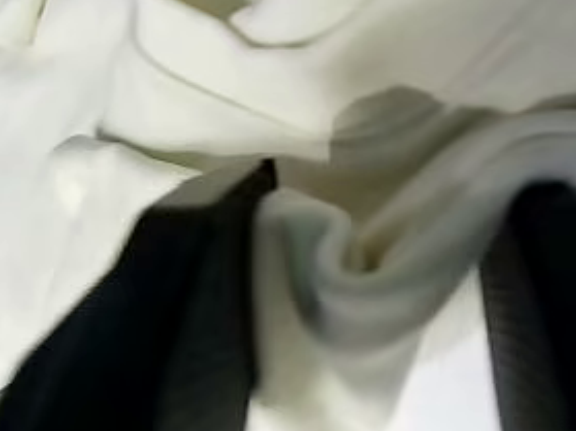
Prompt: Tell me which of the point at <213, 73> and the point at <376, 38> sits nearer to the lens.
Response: point at <376, 38>

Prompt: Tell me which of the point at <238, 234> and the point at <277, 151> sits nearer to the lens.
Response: point at <238, 234>

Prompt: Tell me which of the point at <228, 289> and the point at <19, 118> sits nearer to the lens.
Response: point at <228, 289>

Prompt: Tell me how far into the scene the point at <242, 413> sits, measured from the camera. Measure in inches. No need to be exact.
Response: 3

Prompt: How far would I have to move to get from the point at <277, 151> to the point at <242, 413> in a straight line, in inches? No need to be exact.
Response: 2

